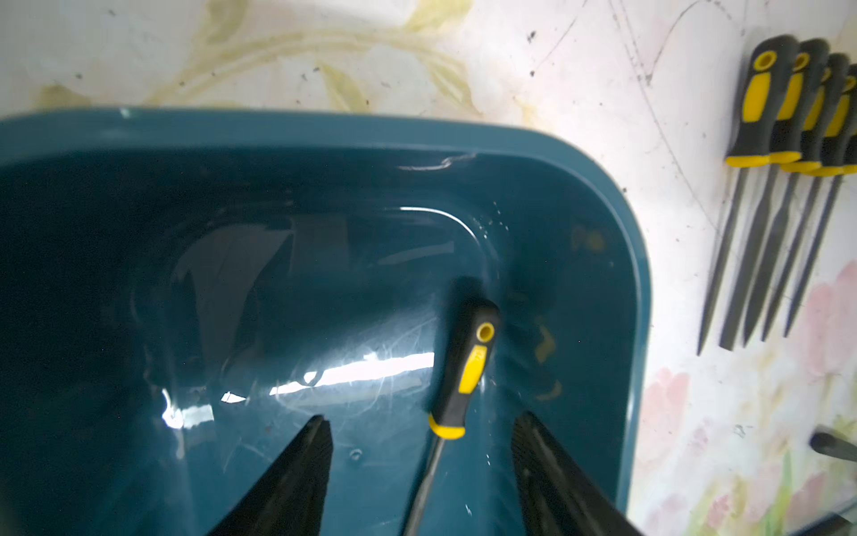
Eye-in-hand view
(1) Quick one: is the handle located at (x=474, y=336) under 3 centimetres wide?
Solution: yes
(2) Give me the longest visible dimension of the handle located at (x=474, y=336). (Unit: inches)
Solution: Somewhere around 2.5 inches.
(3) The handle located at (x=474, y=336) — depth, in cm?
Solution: The camera is 12.7 centimetres from the handle located at (x=474, y=336).
